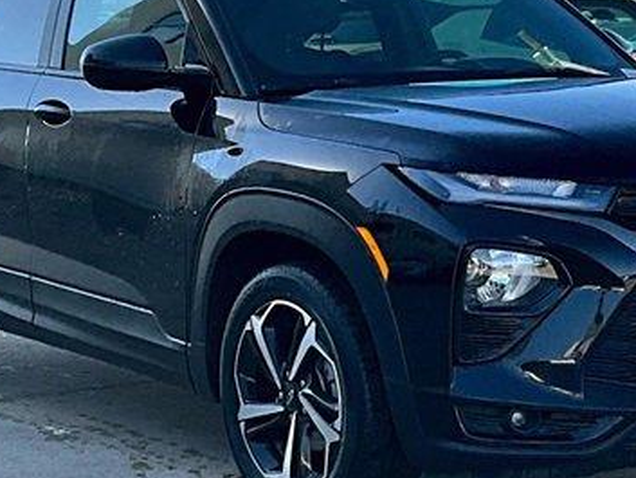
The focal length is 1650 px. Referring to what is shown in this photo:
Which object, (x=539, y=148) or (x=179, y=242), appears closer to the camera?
(x=539, y=148)

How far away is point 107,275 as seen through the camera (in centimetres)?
542

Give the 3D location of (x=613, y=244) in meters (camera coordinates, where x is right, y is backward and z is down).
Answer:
(0.74, -4.10, 0.01)

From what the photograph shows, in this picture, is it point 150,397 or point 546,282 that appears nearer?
point 546,282

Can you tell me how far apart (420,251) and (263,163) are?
0.71 m

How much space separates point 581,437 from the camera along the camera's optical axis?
13.7 ft

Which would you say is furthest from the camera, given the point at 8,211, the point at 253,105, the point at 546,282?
the point at 8,211

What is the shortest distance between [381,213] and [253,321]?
0.67 m

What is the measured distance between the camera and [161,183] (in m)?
5.14

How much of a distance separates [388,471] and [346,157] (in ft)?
2.83

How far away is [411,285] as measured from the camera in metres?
4.25

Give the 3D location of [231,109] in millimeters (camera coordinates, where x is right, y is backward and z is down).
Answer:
(-259, -4964, -389)

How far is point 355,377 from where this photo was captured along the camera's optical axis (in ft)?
14.5

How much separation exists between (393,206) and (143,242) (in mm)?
1200

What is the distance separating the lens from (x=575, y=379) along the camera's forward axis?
4130mm

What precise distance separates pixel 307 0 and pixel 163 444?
63.9 inches

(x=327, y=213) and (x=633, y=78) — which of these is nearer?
(x=327, y=213)

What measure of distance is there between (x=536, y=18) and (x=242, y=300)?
172 cm

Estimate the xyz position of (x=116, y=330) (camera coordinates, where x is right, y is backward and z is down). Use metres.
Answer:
(-0.66, -5.42, 0.30)

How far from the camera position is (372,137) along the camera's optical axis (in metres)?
4.46

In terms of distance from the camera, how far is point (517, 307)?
13.6 ft

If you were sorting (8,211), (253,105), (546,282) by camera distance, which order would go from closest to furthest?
(546,282), (253,105), (8,211)

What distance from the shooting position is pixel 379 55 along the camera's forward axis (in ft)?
17.4
